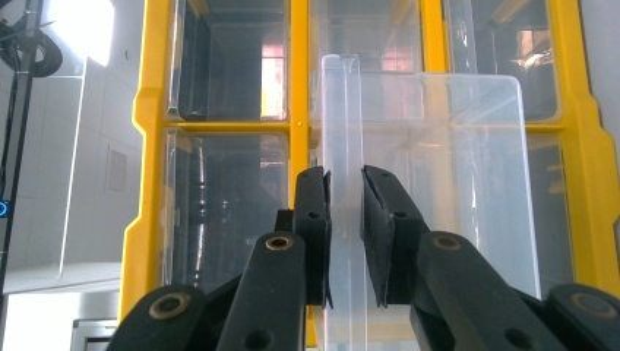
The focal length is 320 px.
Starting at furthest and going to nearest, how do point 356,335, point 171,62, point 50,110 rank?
point 50,110, point 171,62, point 356,335

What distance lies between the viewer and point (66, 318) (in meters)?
1.26

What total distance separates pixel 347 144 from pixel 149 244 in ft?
0.49

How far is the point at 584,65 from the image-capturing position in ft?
0.72

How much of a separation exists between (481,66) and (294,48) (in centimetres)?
13.7

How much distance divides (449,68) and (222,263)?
0.20m

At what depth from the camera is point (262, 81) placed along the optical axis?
22.1 centimetres

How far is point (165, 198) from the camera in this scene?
7.77 inches

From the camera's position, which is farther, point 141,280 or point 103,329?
point 103,329

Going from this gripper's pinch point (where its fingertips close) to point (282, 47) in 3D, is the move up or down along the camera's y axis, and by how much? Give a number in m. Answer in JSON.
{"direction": "up", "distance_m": 0.099}

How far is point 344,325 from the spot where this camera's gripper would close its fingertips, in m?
0.04

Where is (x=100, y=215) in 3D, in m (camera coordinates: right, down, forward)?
(-1.034, 0.197, 1.548)

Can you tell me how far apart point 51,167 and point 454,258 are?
184.4cm

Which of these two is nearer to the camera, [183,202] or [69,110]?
[183,202]

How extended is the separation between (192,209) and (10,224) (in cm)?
153.9

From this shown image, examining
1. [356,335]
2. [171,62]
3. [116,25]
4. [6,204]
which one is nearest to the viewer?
[356,335]

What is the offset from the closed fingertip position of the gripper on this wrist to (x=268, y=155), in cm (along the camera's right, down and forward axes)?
(-3.8, -2.1, 10.1)

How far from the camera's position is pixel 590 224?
20.1 cm

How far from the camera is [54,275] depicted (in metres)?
1.43

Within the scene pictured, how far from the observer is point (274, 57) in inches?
8.82

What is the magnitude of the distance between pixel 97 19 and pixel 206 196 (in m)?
1.74

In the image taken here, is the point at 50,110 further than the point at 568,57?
Yes

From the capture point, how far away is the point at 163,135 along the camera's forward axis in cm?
20.2

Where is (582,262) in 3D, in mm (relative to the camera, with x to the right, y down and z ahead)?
(178, 57, 206)

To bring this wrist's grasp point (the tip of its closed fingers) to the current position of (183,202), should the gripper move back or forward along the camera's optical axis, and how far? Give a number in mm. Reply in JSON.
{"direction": "forward", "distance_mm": 88}

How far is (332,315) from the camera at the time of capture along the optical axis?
8.6cm

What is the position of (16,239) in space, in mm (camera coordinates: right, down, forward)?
(-1279, 277, 1372)
